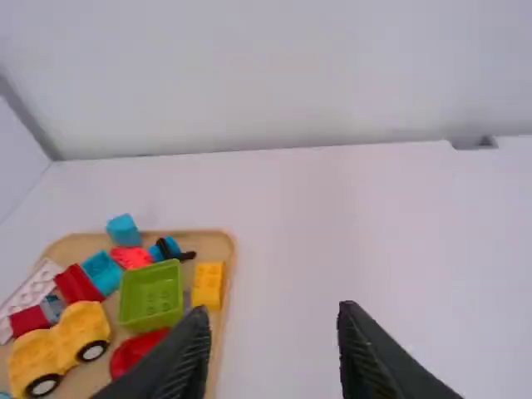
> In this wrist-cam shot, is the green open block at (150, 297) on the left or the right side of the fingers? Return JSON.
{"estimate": "left"}
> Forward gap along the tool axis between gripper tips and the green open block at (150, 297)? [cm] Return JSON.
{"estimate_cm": 19.3}
